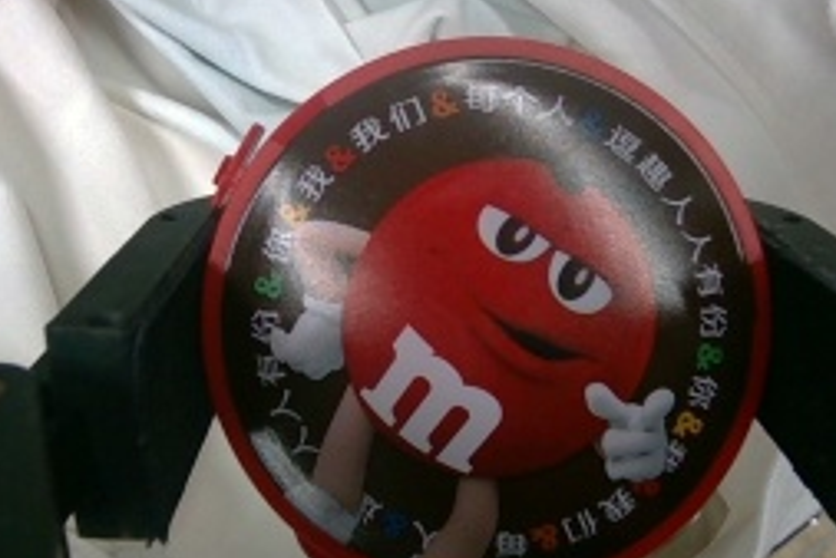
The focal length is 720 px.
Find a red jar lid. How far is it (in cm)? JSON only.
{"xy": [480, 321], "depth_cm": 6.9}
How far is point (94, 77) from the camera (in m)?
0.217
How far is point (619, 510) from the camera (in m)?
0.070
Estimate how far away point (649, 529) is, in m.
0.071
